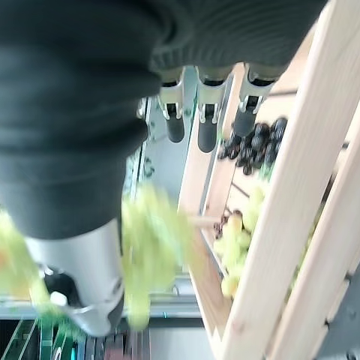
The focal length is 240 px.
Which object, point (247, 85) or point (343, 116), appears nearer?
point (247, 85)

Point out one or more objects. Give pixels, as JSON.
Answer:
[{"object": "crate wall", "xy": [307, 210]}]

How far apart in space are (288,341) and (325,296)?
7.2 cm

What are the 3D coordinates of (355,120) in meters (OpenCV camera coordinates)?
(0.157, -0.053, 0.219)

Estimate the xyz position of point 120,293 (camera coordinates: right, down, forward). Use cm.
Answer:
(-2.0, 3.8, 7.7)

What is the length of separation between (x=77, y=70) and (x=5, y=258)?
0.146 m

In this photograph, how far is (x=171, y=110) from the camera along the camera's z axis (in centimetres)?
16.0

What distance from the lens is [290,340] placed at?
283mm

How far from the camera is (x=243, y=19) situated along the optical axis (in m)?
0.065

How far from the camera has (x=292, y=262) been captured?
259 mm

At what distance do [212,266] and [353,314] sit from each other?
0.847 feet

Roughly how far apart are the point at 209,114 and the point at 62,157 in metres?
0.118

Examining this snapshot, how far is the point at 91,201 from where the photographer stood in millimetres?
59

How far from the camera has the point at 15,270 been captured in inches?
5.53

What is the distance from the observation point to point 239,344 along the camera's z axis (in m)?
0.276

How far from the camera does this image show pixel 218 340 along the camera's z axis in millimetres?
292

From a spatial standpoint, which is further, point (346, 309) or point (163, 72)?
point (346, 309)

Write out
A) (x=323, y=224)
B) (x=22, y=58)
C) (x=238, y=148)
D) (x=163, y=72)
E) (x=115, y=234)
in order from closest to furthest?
(x=22, y=58) → (x=115, y=234) → (x=163, y=72) → (x=323, y=224) → (x=238, y=148)
